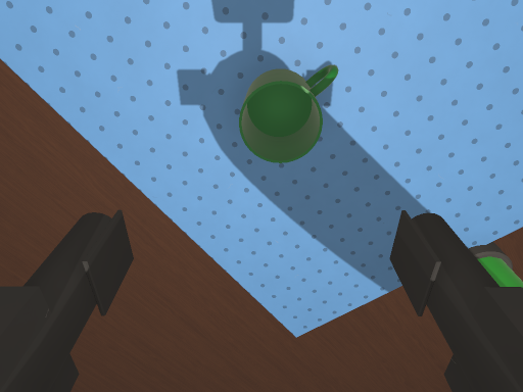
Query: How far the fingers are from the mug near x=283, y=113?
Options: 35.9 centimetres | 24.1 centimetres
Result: 35.9 centimetres
